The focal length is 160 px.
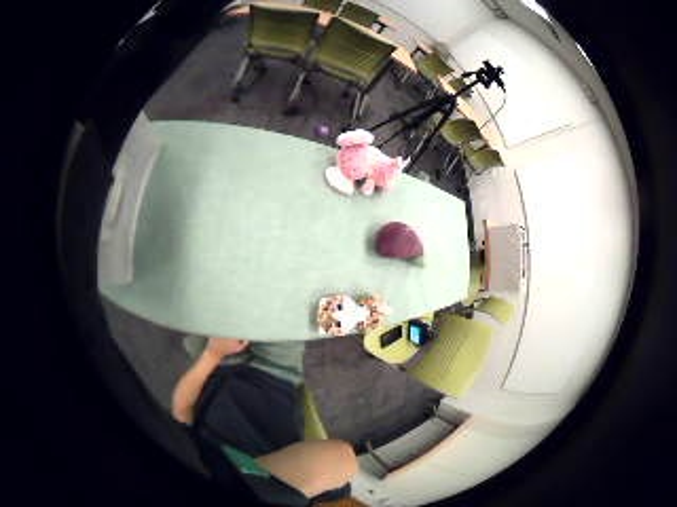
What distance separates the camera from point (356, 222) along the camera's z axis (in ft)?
1.267

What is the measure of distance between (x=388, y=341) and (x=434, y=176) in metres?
1.952

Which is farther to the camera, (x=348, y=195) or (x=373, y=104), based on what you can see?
(x=373, y=104)

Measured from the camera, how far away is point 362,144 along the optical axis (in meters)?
0.307

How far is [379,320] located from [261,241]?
307 mm

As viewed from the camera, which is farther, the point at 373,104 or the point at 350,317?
the point at 373,104

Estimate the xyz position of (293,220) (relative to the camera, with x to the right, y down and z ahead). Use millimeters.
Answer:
(-106, -49, 325)

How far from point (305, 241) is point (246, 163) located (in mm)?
216

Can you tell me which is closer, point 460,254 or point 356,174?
point 356,174

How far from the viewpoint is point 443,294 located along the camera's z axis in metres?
0.527

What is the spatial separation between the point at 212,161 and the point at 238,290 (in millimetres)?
278

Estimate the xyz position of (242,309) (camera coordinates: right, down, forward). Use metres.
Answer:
(-0.199, 0.129, 0.265)

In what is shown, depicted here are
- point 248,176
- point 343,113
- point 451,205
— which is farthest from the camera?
point 343,113

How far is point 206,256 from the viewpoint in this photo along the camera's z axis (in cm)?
24.3

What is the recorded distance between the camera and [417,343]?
837 mm

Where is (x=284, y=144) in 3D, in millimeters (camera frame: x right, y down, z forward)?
(-138, -233, 321)

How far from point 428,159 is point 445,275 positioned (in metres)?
1.873

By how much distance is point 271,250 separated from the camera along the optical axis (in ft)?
0.992

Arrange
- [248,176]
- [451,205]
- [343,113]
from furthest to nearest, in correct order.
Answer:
1. [343,113]
2. [451,205]
3. [248,176]

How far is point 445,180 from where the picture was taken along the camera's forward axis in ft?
6.054

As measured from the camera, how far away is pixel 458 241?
593 mm

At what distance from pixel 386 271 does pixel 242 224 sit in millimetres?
358

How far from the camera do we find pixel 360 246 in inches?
15.20
